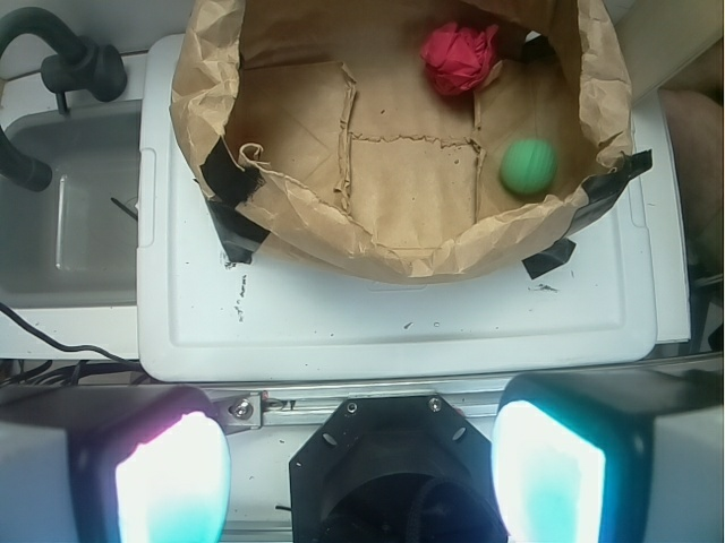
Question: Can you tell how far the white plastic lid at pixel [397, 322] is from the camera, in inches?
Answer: Approximately 11.7 inches.

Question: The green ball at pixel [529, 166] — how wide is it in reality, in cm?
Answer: Approximately 4.3 centimetres.

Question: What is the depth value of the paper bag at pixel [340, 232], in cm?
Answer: Approximately 18.5 centimetres.

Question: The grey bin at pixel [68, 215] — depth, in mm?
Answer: Approximately 330 millimetres.

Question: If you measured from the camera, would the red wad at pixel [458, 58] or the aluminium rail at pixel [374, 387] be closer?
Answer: The red wad.

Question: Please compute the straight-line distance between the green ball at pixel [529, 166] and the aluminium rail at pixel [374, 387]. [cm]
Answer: Approximately 21.1 centimetres.

